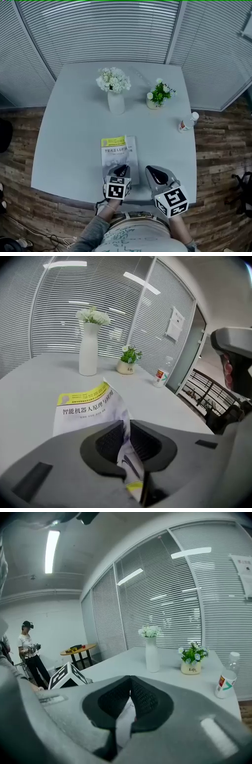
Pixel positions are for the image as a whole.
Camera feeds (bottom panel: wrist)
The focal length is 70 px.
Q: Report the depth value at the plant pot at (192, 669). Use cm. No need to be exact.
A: approx. 31cm
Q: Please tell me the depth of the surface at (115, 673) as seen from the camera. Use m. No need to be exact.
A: approx. 0.52m
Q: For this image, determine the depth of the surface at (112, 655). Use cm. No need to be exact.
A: approx. 172cm
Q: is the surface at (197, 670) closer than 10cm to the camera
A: no
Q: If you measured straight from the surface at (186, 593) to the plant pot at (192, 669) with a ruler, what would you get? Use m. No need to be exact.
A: approx. 0.74m
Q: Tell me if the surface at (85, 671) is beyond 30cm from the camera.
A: yes
